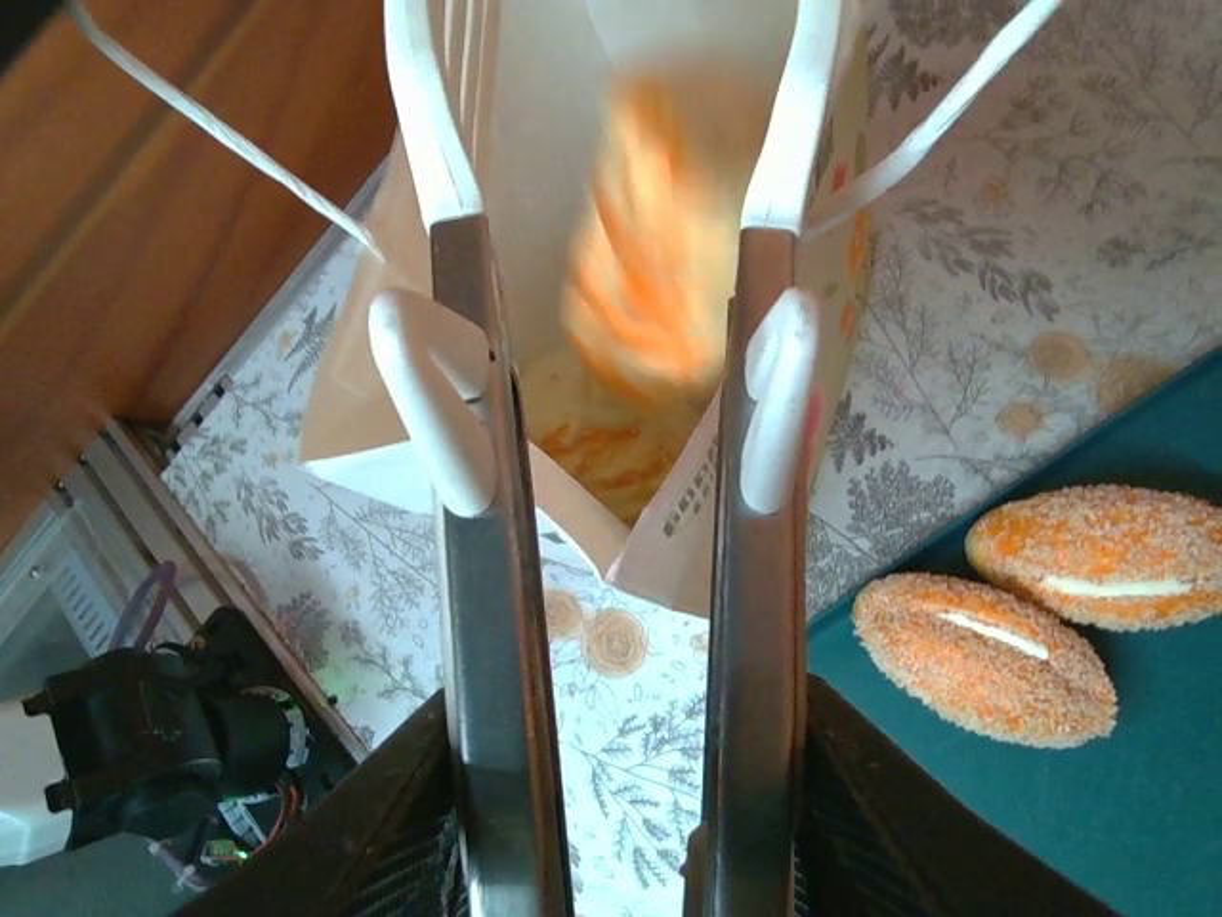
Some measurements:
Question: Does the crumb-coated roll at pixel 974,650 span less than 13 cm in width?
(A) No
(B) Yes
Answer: B

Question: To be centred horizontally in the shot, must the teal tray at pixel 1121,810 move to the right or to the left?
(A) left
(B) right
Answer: A

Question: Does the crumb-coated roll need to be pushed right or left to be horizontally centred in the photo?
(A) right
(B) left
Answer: B

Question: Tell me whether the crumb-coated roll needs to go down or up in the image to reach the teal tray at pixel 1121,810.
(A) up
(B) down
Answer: B

